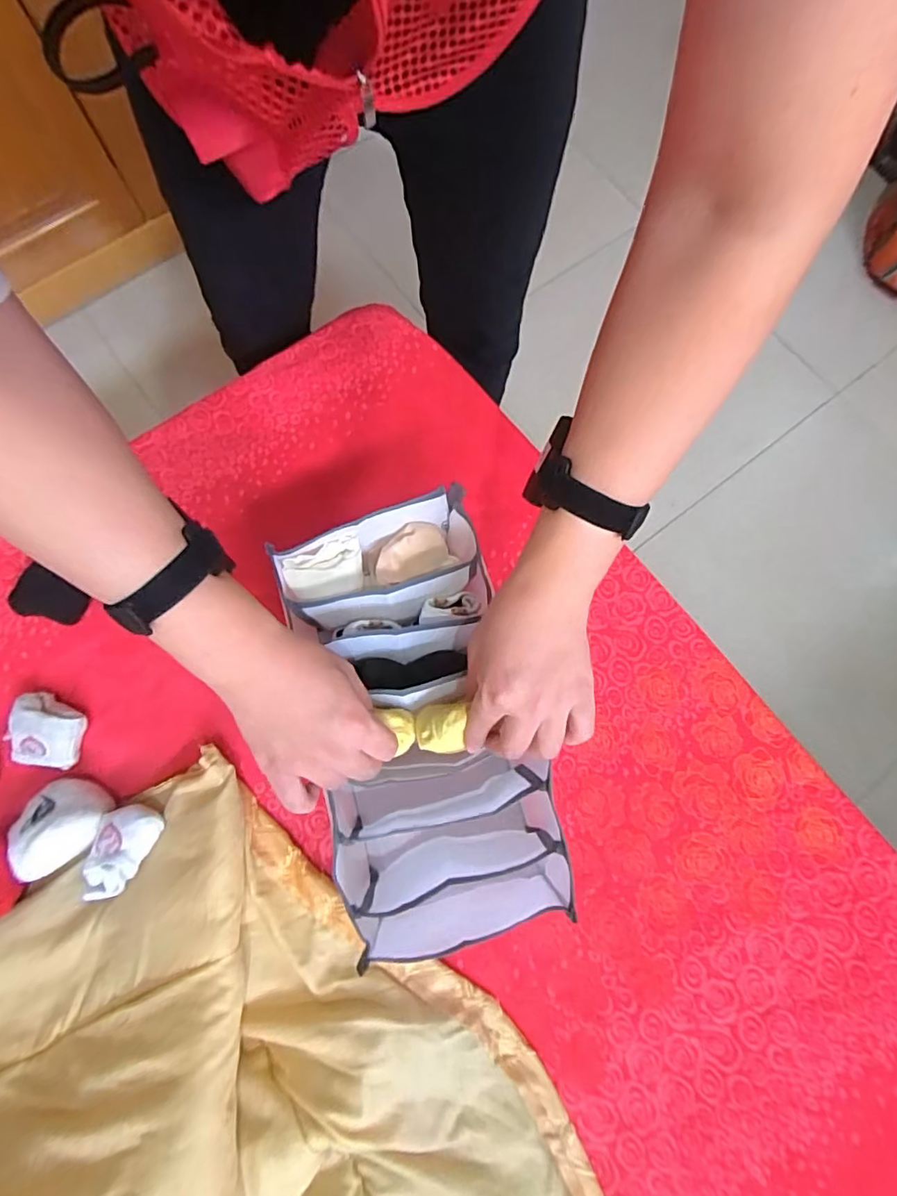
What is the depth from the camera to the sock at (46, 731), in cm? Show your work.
Edges: (5, 730), (86, 730)
Real size across the view ≈ 8.0 cm
Apparent size = 86 - 5 = 81 px
Focal length ≈ 540 px
Distance = focal length · real size / apparent size = 540 · 8.0 / 81 = 53.3 cm
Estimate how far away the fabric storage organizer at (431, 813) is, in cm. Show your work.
Edges: (354, 520), (476, 942)
Real size across the view ≈ 40.3 cm
Apparent size = √((476 - 354)² + (942 - 520)²) = 439 px
Distance = focal length · real size / apparent size = 540 · 40.3 / 439 = 49.6 cm
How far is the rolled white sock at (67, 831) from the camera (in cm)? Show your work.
Edges: (94, 782), (16, 880)
Real size across the view ≈ 11.6 cm
Apparent size = √((94 - 16)² + (880 - 782)²) = 125 px
Distance = focal length · real size / apparent size = 540 · 11.6 / 125 = 50.1 cm
